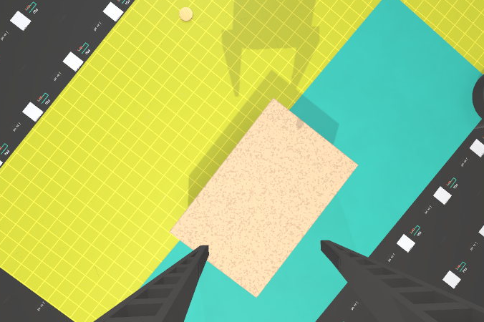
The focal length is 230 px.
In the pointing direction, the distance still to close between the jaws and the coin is twenty-two centimetres.
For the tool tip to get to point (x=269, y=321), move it three centimetres to the right, twenty centimetres down and twenty-two centimetres forward.
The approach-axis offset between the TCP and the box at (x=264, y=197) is thirteen centimetres.
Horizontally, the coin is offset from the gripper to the left.
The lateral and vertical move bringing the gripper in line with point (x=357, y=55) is seventeen centimetres to the right and twenty-three centimetres up.
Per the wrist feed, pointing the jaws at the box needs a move up.
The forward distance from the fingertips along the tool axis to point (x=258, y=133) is thirteen centimetres.
